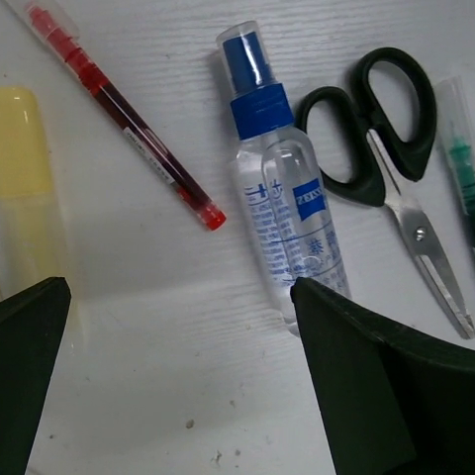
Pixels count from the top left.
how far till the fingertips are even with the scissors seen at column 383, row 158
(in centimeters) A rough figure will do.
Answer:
6 cm.
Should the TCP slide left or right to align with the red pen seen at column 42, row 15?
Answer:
Left.
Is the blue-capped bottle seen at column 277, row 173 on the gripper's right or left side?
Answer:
Right.
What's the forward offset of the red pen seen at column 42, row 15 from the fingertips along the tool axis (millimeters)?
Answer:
83 mm.
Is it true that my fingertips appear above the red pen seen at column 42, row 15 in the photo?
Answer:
No.
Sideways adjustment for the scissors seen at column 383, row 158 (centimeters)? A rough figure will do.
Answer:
9 cm right.
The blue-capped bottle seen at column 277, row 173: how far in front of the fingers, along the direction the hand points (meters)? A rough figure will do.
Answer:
0.03 m.
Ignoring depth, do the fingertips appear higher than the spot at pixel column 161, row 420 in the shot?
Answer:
Yes.
